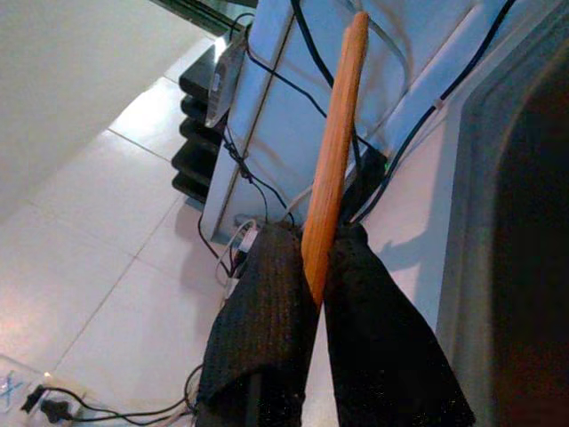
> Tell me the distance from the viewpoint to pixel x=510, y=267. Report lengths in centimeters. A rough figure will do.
21 cm.
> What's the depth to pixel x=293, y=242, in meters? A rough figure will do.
0.09 m.
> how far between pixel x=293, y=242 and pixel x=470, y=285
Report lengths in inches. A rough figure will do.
7 in.
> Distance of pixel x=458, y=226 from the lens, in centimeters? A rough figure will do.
25 cm.
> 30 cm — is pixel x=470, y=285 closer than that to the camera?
Yes.
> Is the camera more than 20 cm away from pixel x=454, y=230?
Yes.
